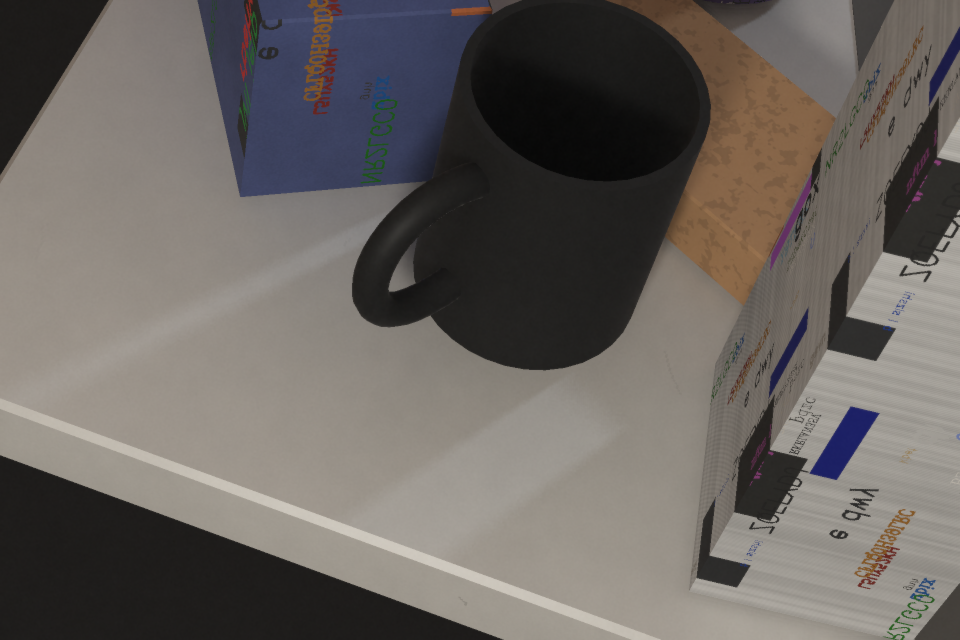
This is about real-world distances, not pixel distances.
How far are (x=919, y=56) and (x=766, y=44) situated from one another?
0.247 meters

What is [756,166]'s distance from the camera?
23.27 inches

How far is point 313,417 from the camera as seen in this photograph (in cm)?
54.2

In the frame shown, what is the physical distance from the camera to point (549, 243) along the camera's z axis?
20.26 inches

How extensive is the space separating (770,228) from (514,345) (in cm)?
8.7

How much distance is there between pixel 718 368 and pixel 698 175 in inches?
2.38

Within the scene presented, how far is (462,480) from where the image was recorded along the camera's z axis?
0.539m

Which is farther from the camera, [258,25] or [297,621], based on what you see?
[297,621]

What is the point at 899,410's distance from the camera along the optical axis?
0.447m

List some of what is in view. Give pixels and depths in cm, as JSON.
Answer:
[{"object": "mug", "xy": [530, 225], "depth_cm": 51.1}]

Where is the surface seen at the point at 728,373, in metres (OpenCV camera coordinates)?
(0.070, 0.015, 0.549)

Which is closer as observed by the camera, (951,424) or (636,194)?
(951,424)

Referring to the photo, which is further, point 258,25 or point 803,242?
point 258,25

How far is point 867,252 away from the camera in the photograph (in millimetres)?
416

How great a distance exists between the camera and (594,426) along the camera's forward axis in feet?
1.826

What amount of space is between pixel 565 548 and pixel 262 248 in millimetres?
127

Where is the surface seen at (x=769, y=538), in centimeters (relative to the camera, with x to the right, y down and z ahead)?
(7.5, 5.6, 50.1)

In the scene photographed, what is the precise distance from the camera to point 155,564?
1.267 m
